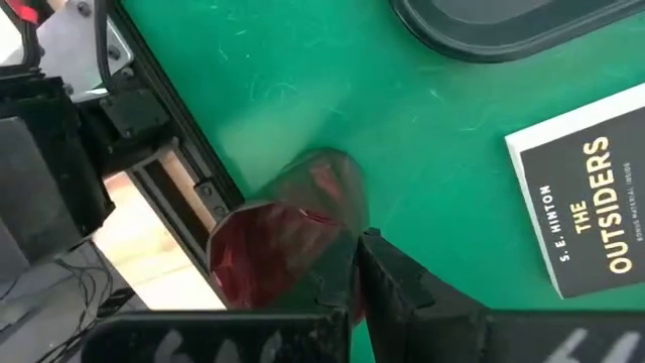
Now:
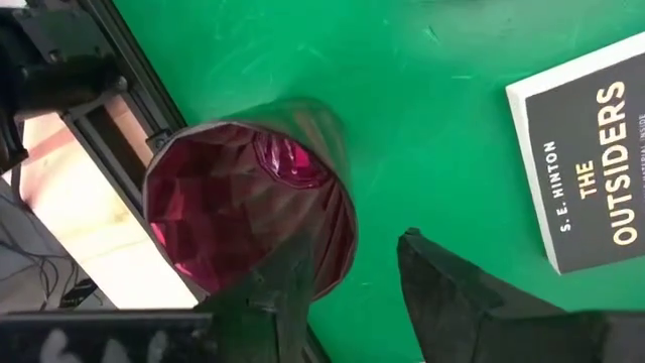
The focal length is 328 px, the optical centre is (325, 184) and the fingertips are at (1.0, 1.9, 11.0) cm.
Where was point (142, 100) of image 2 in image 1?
[190, 153]
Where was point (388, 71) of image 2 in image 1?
[400, 124]
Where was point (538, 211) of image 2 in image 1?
[540, 243]
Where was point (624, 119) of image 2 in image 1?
[610, 167]
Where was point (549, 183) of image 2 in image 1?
[547, 219]
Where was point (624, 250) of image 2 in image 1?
[621, 277]
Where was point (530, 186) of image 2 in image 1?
[532, 221]
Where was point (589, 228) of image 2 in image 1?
[586, 258]
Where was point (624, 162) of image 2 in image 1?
[614, 202]
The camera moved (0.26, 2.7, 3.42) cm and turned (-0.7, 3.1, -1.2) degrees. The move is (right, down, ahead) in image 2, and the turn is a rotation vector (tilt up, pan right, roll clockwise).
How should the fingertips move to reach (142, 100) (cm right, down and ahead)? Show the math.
In image 1: (190, 153)
Lens distortion: small
Without the rotation = (190, 153) rotated by (0.7, -3.1, 1.2) degrees = (169, 145)
Parallax in y = 145 - 100 = 45 px
Pixels from centre = 145 - 184 = -39 px
Depth = (focal length * move down - pixels from centre * move ahead) / parallax = (328 * 2.7 - (-39) * 3.42) / 45 = (885.6 - (-133.38)) / 45 = 1018.98 / 45 = 22.6 cm
Right of the camera: about -12.7 cm
Down from the camera: about -5.9 cm
Offset = (right, down, depth) - fingertips = (-12.7, -5.9, 22.6) - (1.0, 1.9, 11.0) = (-13.7, -7.8, 11.6) cm
If I closed now, would that point be between the fingertips? no
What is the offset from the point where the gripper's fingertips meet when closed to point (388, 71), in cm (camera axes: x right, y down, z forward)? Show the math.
In image 1: (400, 124)
Lens distortion: small
Without the rotation = (400, 124) rotated by (0.7, -3.1, 1.2) degrees = (383, 122)
Parallax in y = 122 - 71 = 51 px
Pixels from centre = 122 - 184 = -62 px
Depth = (focal length * move down - pixels from centre * move ahead) / parallax = (328 * 2.7 - (-62) * 3.42) / 51 = (885.6 - (-212.04)) / 51 = 1097.64 / 51 = 21.5 cm
Right of the camera = (x - centre x) * depth / focal length = (388 - 325) * 21.5 / 328 = 4.1 cm
Down from the camera = (y - centre y) * depth / focal length = (71 - 184) * 21.5 / 328 = -7.4 cm
Offset = (right, down, depth) - fingertips = (4.1, -7.4, 21.5) - (1.0, 1.9, 11.0) = (3.1, -9.3, 10.5) cm
If I closed now, would that point be between the fingertips? no
